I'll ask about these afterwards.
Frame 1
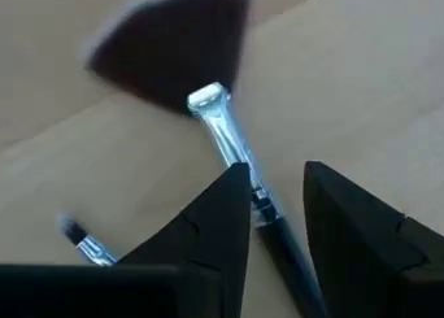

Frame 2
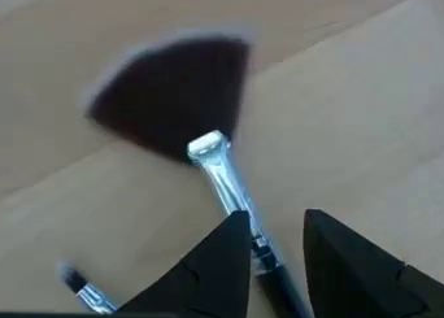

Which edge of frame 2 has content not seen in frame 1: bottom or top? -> Top.
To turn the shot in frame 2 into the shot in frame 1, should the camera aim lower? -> Yes.
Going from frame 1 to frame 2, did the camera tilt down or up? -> Up.
